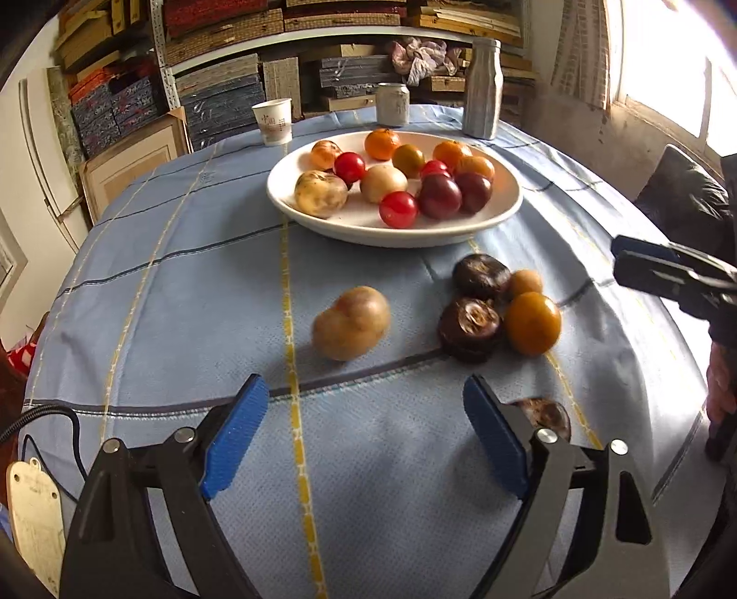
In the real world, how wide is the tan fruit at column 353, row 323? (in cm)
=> 3 centimetres
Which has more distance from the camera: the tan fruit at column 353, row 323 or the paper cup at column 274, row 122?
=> The paper cup
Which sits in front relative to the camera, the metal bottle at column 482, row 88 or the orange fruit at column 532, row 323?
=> The orange fruit
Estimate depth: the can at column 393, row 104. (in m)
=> 0.43 metres
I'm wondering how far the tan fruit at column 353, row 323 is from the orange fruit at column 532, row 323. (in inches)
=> 4 inches
